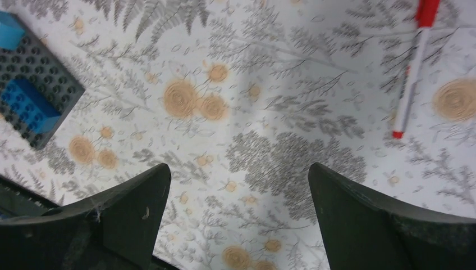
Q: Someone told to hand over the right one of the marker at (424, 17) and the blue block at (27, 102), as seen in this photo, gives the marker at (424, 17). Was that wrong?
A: No.
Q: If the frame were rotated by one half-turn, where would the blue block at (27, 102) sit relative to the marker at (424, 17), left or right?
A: Right.
